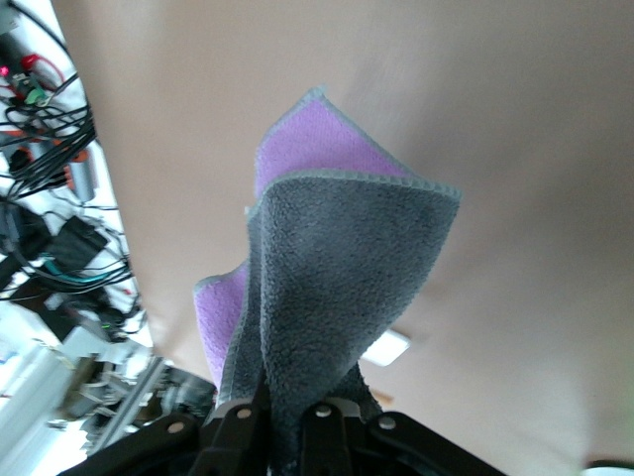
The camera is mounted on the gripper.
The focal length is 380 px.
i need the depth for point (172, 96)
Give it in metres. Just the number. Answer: 0.421
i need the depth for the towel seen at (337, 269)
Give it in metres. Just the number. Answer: 0.122
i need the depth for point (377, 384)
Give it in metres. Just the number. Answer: 0.775
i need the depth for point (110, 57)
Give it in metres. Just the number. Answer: 0.409
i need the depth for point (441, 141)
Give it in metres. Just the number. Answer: 0.346
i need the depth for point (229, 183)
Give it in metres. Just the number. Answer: 0.492
